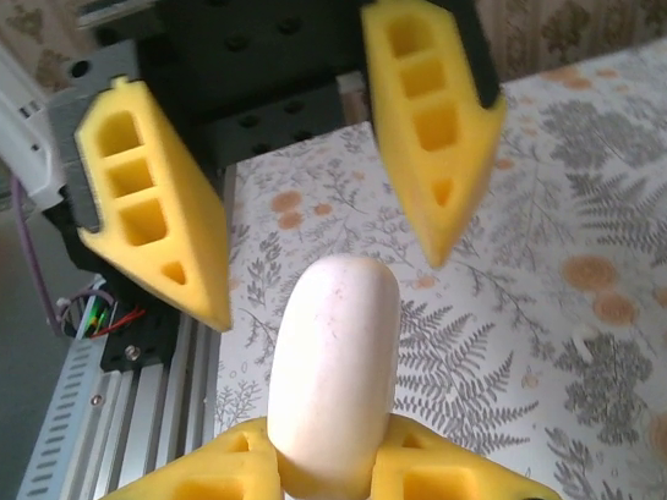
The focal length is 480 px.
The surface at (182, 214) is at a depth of 113 millimetres.
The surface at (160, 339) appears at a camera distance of 441 millimetres.
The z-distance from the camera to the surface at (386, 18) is 117 millimetres.
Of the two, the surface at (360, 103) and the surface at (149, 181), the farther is the surface at (360, 103).
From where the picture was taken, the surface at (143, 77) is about 121 millimetres away.
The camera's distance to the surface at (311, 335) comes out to 78 millimetres.
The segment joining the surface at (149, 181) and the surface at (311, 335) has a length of 67 millimetres.
